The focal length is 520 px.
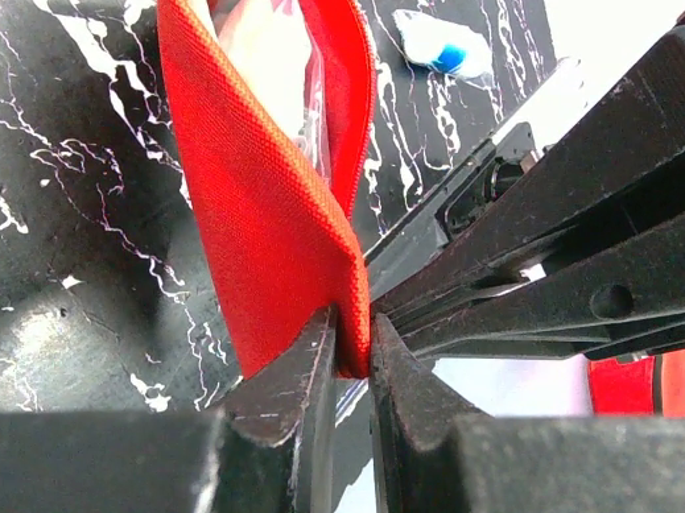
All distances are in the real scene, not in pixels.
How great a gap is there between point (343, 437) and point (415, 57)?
280mm

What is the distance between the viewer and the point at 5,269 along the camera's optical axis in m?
0.207

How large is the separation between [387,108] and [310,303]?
0.872 feet

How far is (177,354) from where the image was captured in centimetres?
26.2

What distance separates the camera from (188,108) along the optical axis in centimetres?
14.3

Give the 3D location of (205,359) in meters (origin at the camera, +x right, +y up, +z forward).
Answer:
(-0.072, -0.054, 0.274)

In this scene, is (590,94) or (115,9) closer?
(115,9)

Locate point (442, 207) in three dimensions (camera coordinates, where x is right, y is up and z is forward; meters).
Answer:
(0.085, 0.041, 0.435)

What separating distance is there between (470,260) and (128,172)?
0.174 m

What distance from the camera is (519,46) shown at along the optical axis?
54.2 cm

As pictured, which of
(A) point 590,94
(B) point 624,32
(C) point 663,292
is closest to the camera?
(C) point 663,292

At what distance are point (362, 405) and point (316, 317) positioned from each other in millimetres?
247

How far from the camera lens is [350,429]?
0.358 meters

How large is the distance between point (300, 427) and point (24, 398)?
191 mm

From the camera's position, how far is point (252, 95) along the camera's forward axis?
5.11 inches

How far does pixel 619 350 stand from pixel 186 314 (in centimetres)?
19.7

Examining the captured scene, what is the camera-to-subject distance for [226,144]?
138 millimetres

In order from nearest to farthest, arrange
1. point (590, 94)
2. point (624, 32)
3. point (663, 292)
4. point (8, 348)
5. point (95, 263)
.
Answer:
point (663, 292), point (8, 348), point (95, 263), point (624, 32), point (590, 94)

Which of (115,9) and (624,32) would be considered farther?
(624,32)

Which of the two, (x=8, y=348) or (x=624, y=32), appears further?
(x=624, y=32)

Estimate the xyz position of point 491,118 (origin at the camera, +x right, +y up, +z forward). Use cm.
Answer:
(14.6, 13.5, 50.0)

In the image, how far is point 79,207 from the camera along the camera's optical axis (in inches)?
8.94

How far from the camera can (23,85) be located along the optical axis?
0.690 ft
